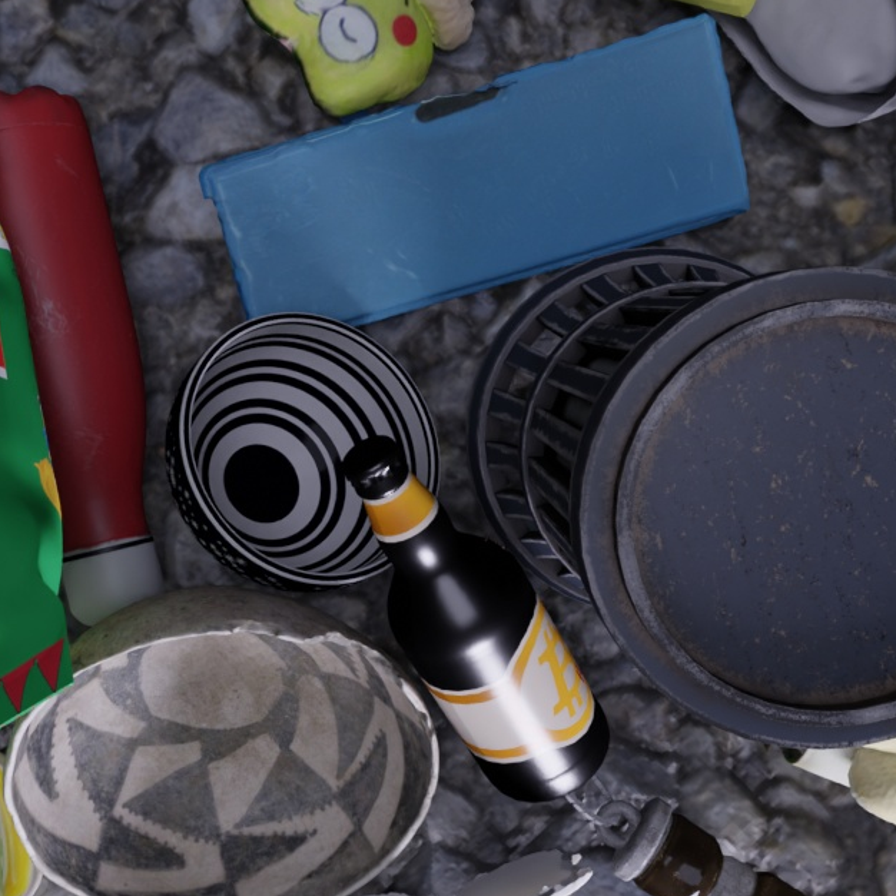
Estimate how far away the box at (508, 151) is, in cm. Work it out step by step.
Endpoints: (231, 262), (733, 109)
True size: about 23.9 cm
Size in the image = sqrt((733 - 231)^2 + (262 - 109)^2) = 525 px
Focal length: about 1310 px
Depth = focal length * true size / size in the image = 1310 * 23.9 / 525 = 59.6 cm
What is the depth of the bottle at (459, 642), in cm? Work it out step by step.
Endpoints: (361, 440), (568, 795)
True size: about 16.8 cm
Size in the image = sqrt((568 - 361)^2 + (795 - 440)^2) = 411 px
Depth = focal length * true size / size in the image = 1310 * 16.8 / 411 = 53.5 cm
